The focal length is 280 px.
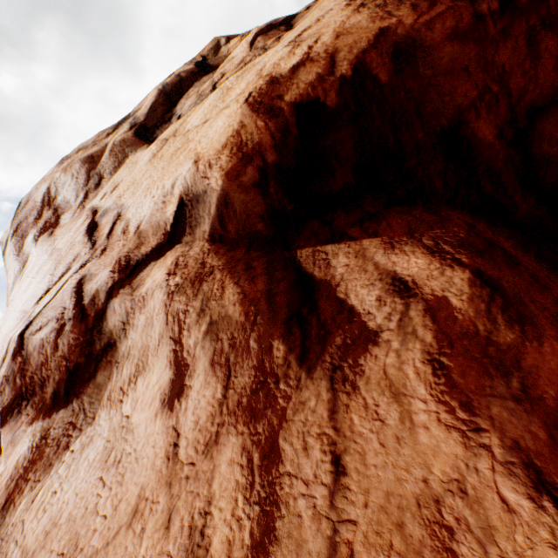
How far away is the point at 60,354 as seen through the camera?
12.0 ft

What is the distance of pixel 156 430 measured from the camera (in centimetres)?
254

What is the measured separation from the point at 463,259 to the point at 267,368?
190 centimetres

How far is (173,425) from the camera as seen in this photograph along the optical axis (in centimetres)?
246

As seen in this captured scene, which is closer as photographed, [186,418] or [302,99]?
[186,418]

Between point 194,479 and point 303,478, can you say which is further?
point 194,479

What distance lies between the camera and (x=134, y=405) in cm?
291

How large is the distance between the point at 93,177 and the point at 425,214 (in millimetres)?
8461

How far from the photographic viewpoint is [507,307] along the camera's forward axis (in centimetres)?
206

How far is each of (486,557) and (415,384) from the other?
0.86 m

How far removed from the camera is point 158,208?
4.04 metres

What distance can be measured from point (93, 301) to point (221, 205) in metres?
2.24

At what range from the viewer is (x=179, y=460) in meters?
2.27

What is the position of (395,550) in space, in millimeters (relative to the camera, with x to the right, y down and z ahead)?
(604, 1409, 1447)

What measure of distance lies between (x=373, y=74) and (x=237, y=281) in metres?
2.86

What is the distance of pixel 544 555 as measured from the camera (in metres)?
1.27

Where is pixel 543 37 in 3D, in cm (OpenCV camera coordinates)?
(305, -279, 321)

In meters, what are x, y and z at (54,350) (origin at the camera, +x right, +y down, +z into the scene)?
(-2.98, 0.94, 3.71)

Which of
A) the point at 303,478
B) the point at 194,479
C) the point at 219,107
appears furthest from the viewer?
the point at 219,107

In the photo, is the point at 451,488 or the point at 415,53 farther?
the point at 415,53

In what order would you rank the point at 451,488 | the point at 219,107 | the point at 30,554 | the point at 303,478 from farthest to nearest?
the point at 219,107 → the point at 30,554 → the point at 303,478 → the point at 451,488

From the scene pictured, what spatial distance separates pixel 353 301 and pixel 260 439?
1354 millimetres

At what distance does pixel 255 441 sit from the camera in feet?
6.81
